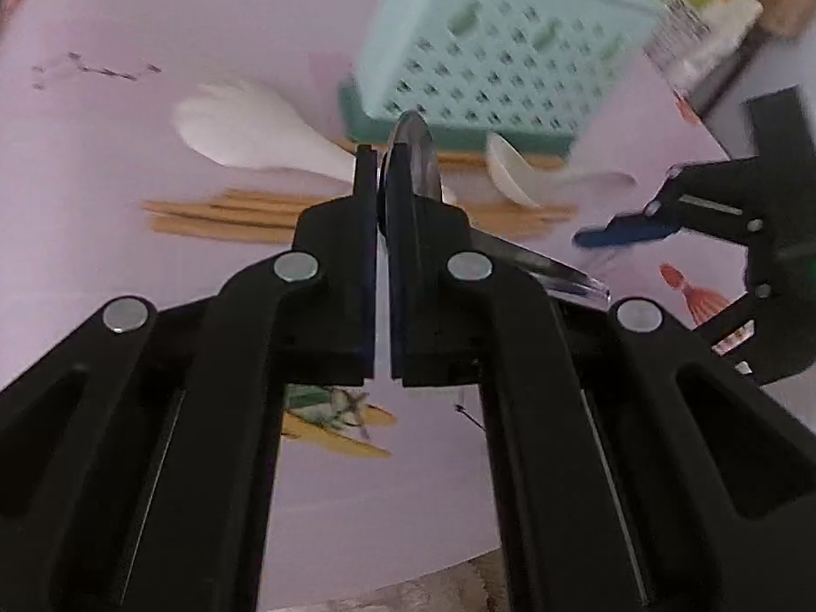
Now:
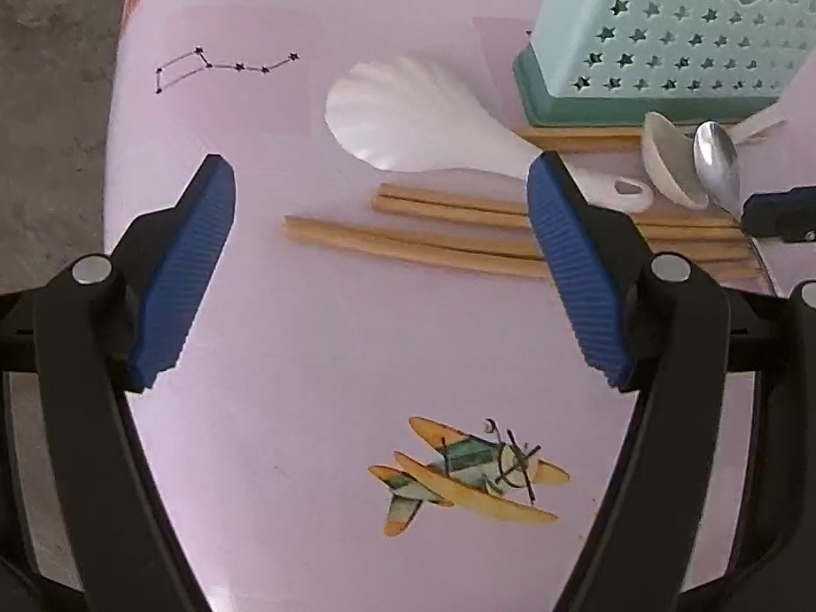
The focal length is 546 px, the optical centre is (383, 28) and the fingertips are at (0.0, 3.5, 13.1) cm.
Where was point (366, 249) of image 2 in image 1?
[210, 230]
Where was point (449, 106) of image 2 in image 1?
[280, 120]
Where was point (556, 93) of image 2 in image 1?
[372, 114]
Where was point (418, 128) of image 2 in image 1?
[255, 135]
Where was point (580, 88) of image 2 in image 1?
[391, 111]
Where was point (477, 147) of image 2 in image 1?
[304, 152]
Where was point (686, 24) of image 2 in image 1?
[484, 64]
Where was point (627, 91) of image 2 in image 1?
[433, 117]
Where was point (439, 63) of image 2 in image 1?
[271, 87]
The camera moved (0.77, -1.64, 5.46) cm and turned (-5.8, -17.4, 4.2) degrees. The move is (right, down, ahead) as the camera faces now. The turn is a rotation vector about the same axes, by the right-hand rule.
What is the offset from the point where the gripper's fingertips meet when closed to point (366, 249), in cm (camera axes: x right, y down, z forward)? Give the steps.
Same point in image 1: (210, 230)
Lens distortion: too large to triangulate
Depth ~ 21.4 cm
Right of the camera ~ -0.7 cm
Down from the camera ~ 9.2 cm
From the fingertips = (right, down, depth) - fingertips = (-0.7, 9.2, 21.4) - (0.0, 3.5, 13.1) = (-0.7, 5.7, 8.3) cm
Between the fingers? no
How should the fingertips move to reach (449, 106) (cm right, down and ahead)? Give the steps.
Same point in image 1: (280, 120)
Lens distortion: small
Corrected for the turn = (280, 120) rotated by (5.8, 17.4, -4.2) degrees = (452, 64)
Parallax in y = 64 - 106 = -42 px
Pixels from centre = 64 - 28 = 36 px
Depth = (focal length * move down - pixels from centre * move ahead) / parallax = (546 * (-1.64) - 36 * 5.46) / (-42) = (-895.44 - 196.56) / (-42) = -1092 / (-42) = 26.0 cm
Right of the camera = (x - centre x) * depth / focal length = (449 - 383) * 26.0 / 546 = 3.1 cm
Down from the camera = (y - centre y) * depth / focal length = (106 - 28) * 26.0 / 546 = 3.7 cm
From the fingertips = (right, down, depth) - fingertips = (3.1, 3.7, 26.0) - (0.0, 3.5, 13.1) = (3.1, 0.2, 12.9) cm
Between the fingers? no
